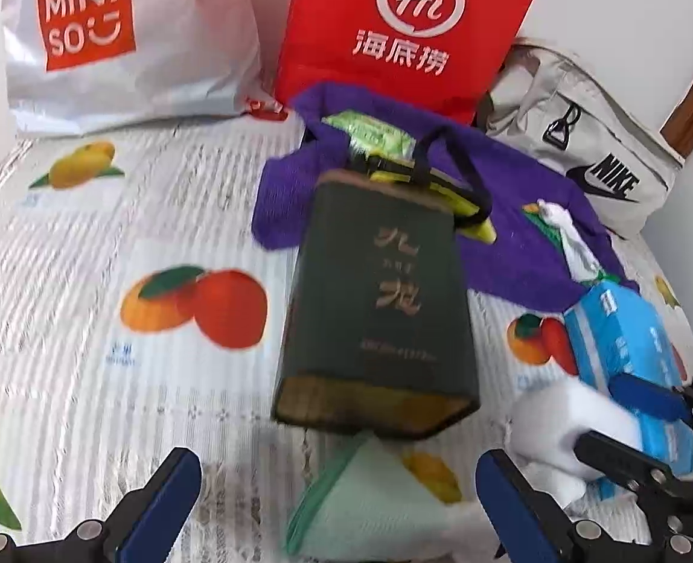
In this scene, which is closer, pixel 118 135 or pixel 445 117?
pixel 118 135

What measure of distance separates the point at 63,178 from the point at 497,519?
0.35 metres

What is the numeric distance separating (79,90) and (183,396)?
0.27 meters

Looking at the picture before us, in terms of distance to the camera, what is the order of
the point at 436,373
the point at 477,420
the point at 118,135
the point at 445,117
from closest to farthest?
1. the point at 436,373
2. the point at 477,420
3. the point at 118,135
4. the point at 445,117

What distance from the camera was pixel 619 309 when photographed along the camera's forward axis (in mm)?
222

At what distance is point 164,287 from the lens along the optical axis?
0.642 feet

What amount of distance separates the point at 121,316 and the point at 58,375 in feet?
0.16

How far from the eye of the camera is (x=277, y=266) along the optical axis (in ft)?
0.74

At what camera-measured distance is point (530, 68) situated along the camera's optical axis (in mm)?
356

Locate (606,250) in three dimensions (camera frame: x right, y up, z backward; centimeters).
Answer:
(28.5, 4.9, -33.6)

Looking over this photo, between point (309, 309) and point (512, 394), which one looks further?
point (512, 394)

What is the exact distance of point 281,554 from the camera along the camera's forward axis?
4.95 inches

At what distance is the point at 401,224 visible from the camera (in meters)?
0.18

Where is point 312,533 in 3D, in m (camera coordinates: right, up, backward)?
(-0.014, -0.103, -0.127)

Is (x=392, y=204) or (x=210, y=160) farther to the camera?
(x=210, y=160)

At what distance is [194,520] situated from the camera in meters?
0.13

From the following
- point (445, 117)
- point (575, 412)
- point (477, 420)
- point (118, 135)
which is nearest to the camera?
point (575, 412)

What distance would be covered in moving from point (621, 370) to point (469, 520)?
171 millimetres

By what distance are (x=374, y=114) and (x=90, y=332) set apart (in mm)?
321

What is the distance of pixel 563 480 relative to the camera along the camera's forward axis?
154mm

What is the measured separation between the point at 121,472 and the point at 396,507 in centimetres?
12.4

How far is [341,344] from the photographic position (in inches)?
5.13

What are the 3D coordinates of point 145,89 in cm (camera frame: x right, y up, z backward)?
(-16.1, 16.8, -24.5)
